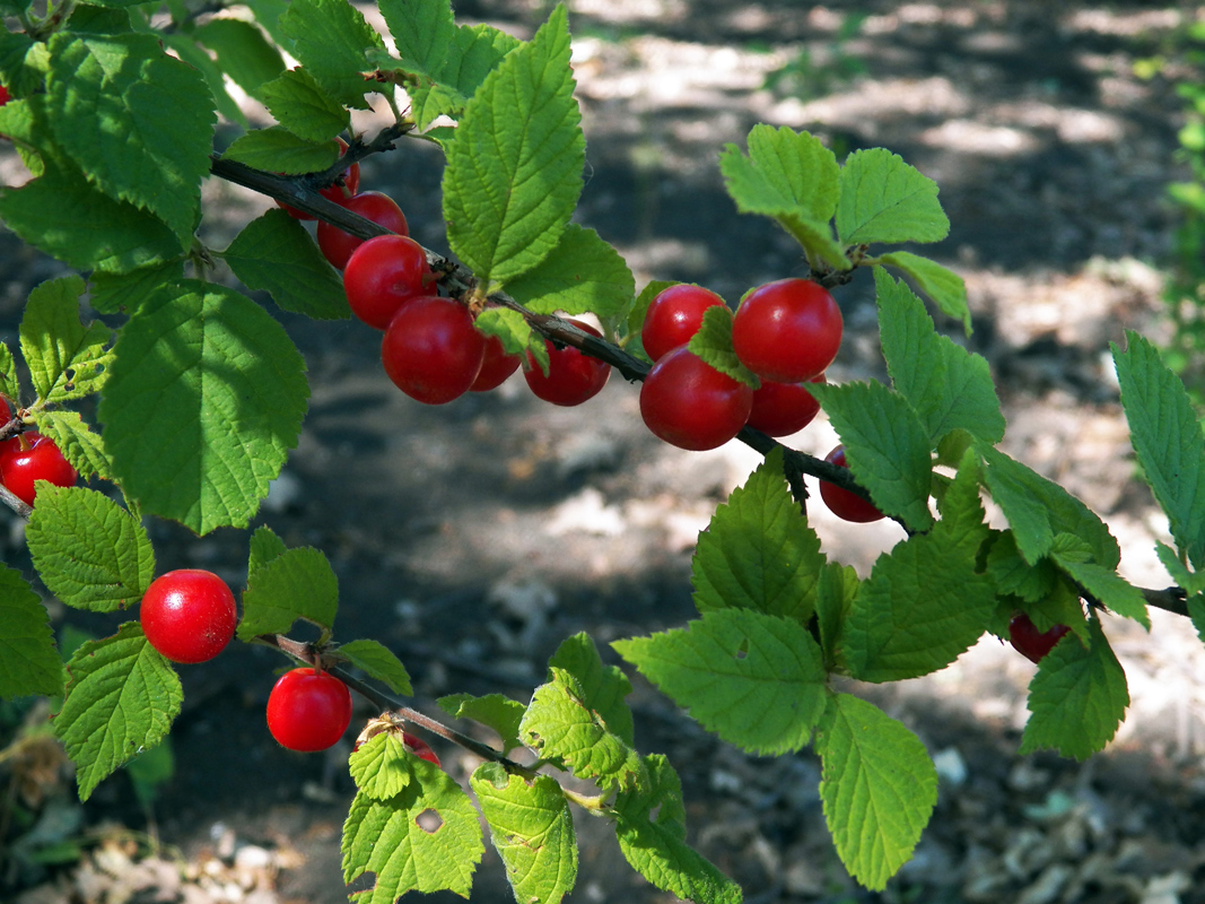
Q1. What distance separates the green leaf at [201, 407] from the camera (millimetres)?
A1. 220mm

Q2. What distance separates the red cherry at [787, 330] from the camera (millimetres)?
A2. 203mm

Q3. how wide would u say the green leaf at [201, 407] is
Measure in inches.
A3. 1.1in

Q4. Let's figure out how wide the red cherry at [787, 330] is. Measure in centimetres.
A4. 1.5cm

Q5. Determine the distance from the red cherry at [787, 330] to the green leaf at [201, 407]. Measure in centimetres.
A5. 8.5cm

